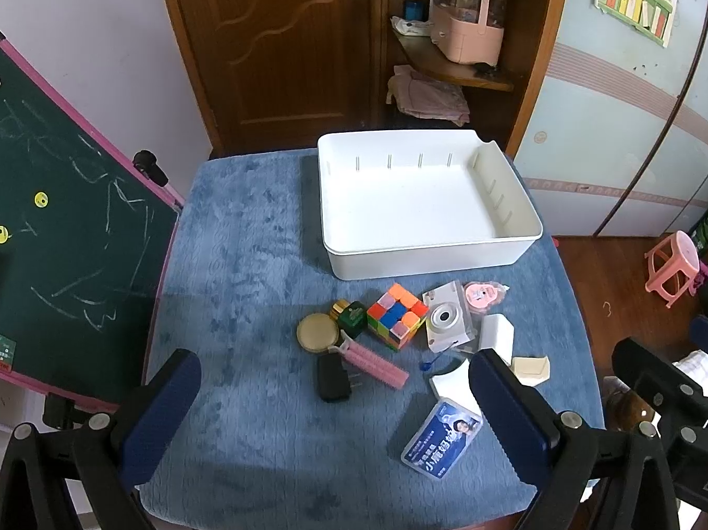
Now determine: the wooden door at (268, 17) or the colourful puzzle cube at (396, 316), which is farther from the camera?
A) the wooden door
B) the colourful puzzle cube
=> A
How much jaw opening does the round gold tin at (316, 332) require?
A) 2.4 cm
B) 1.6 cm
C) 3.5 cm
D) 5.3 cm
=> D
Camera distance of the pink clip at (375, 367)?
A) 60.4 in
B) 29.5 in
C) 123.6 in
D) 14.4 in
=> D
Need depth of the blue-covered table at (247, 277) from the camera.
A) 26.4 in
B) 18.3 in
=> B
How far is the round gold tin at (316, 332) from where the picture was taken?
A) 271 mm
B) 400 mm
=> B
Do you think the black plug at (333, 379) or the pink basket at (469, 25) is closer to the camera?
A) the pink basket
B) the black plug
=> B
